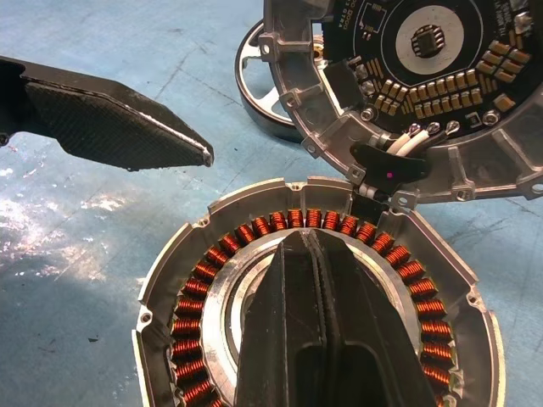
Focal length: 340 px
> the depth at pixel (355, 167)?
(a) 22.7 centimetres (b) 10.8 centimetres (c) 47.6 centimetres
b
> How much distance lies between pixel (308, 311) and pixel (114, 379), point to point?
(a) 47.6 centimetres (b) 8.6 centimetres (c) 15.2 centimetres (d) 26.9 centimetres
b
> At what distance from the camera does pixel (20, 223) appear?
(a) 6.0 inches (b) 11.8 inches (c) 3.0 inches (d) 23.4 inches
a
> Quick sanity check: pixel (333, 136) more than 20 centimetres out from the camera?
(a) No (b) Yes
a
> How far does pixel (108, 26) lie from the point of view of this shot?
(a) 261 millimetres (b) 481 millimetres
a
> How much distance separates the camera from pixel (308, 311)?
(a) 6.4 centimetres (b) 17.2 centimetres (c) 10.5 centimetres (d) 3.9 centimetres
a
